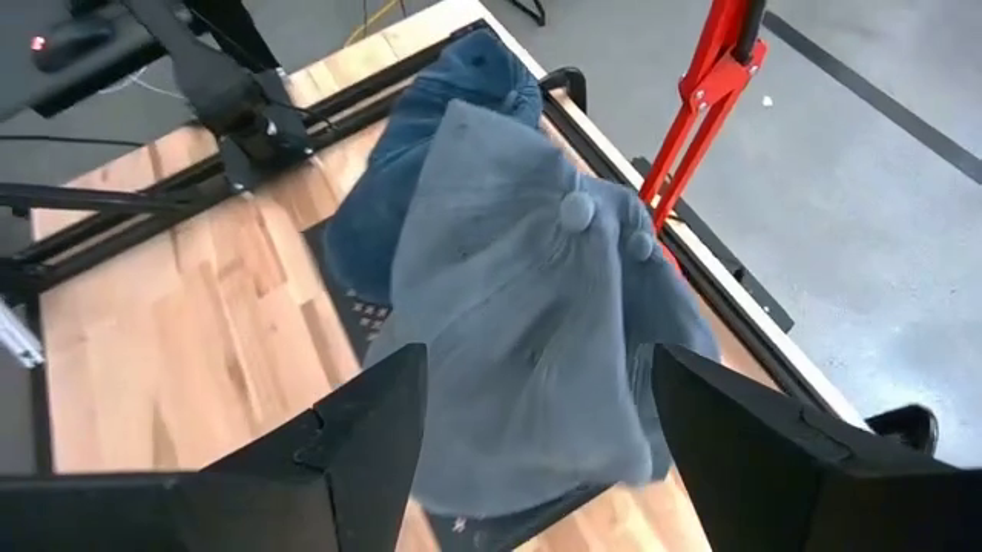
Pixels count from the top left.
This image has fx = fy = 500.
### How far the fingers are from the grey hat at <530, 322>? Give it in inches. Leave out the unit.
4.7

